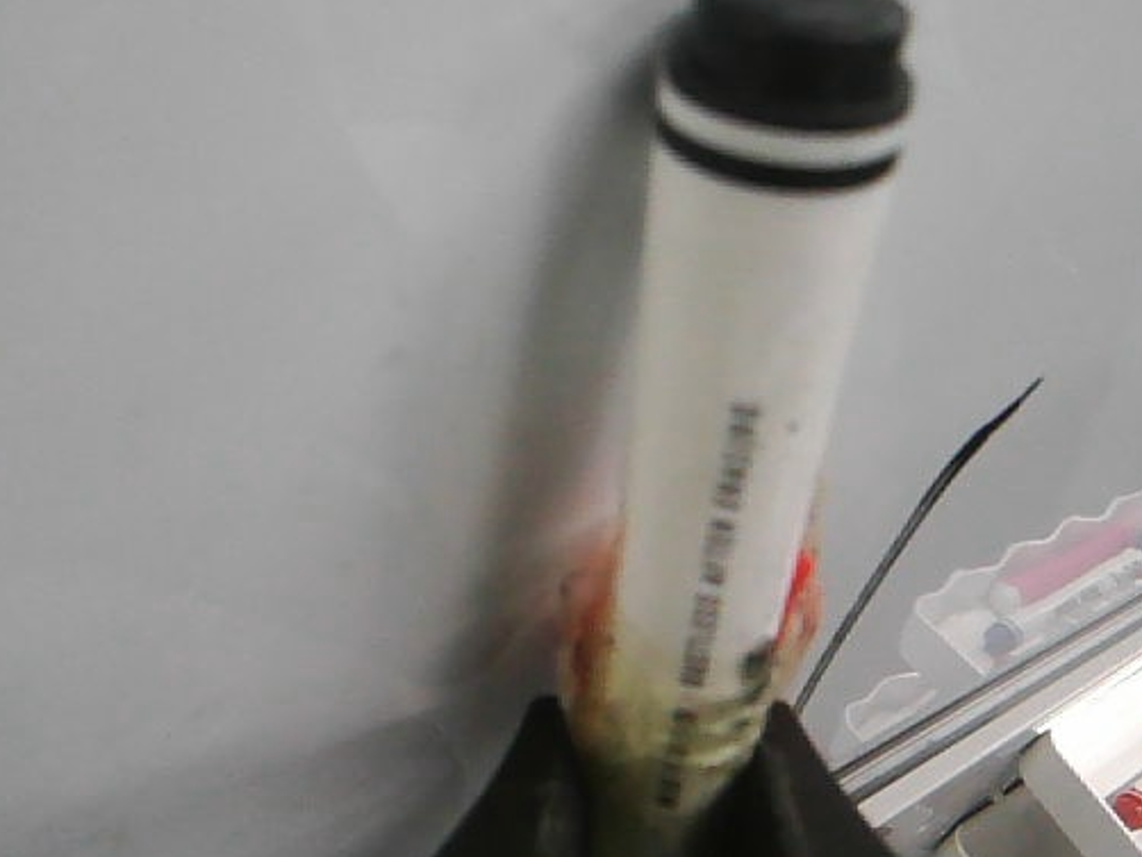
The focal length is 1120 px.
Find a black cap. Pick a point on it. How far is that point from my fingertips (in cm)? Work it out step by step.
Where the fingertips would meet: pixel (659, 778), depth ≈ 11.6 cm
Black cap: pixel (781, 44), depth ≈ 6.6 cm
Ahead = object depth - fingertip depth = 6.6 - 11.6 = -5.0 cm
Right of the fingertips ≈ 0.7 cm
Down from the fingertips ≈ -5.7 cm
Straight-line distance = √(ahead² + right² + down²) = √((-5.0)² + 0.7² + (-5.7)²) = 7.6 cm
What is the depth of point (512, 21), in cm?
6.9
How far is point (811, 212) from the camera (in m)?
0.070
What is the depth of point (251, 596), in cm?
8.8
